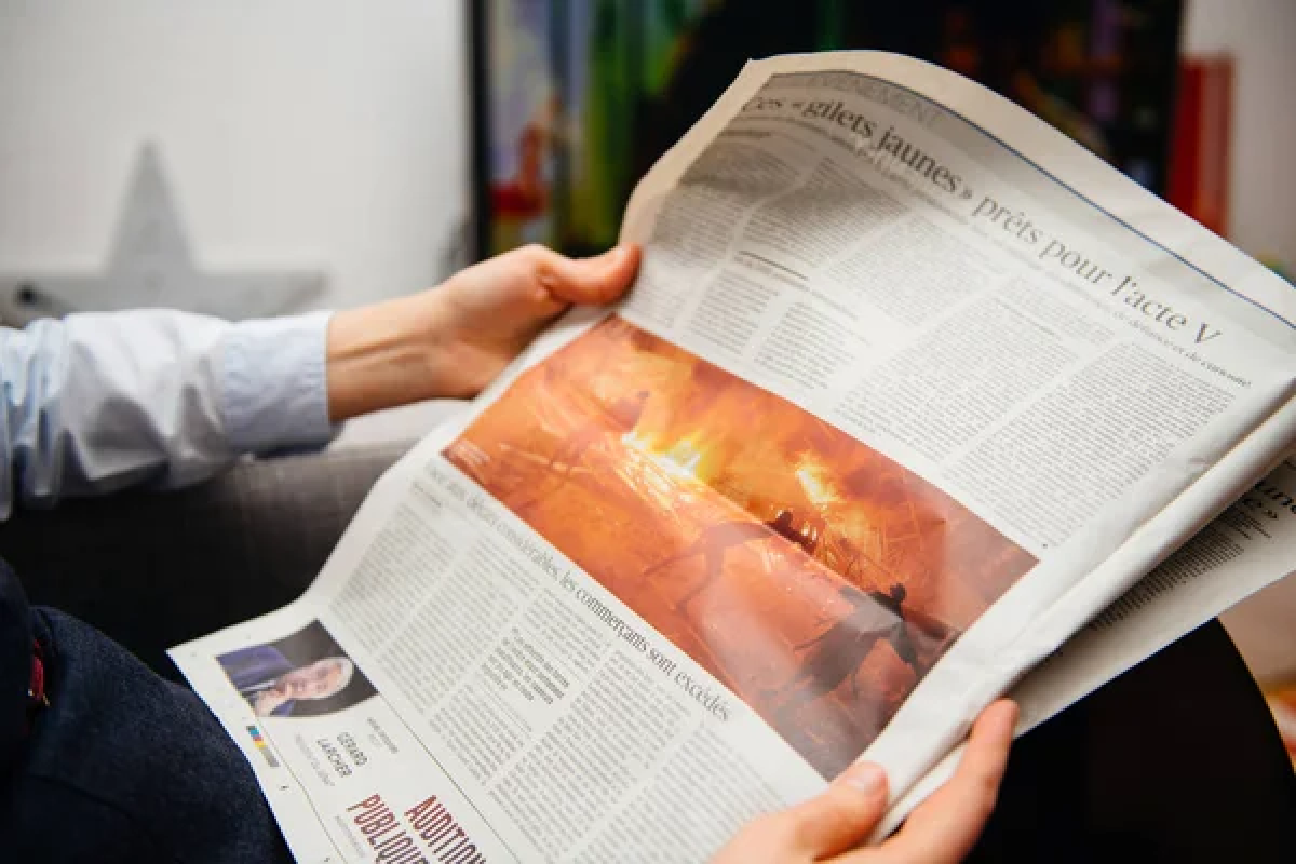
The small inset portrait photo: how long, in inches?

Around 2.8 inches long.

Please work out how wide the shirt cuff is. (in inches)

roughly 2.9 inches

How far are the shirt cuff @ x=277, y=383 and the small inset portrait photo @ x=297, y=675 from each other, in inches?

Looks like 7.2 inches.

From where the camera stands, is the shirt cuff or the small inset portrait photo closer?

The small inset portrait photo, I think.

